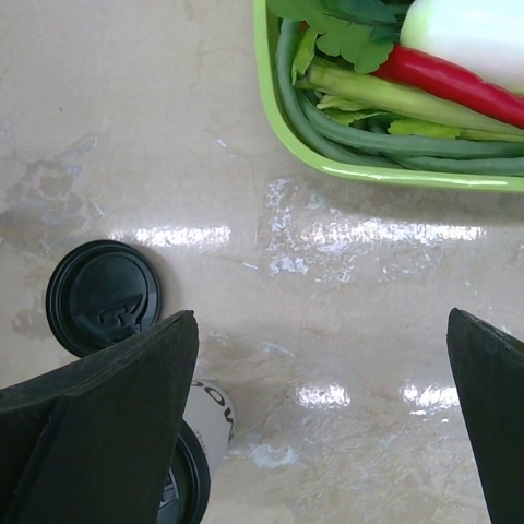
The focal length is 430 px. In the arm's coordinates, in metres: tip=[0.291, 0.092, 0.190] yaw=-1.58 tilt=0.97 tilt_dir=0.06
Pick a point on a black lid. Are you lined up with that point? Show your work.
Black lid: pixel (104, 294)
Where the gripper would land, going straight down: (347, 313)
Offset right in the picture ≈ -0.191 m
Offset up in the picture ≈ 0.014 m
Picture right, in the arm's axes = (cos(yaw), sin(yaw)) = (cos(-1.58), sin(-1.58)) = (-0.009, -1.000)
Picture up, in the arm's axes = (-sin(yaw), cos(yaw)) = (1.000, -0.009)
Move = offset right × picture right + offset up × picture up = -0.191 × (-0.009, -1.000) + 0.014 × (1.000, -0.009) = (0.016, 0.191) m
Goal = tip + move = (0.291, 0.092) + (0.016, 0.191) = (0.307, 0.283) m
Length of the move = √(0.016² + 0.191²) = 0.192 m
Lined up (within 0.02 m)? 0.192 ≥ 0.02, so no
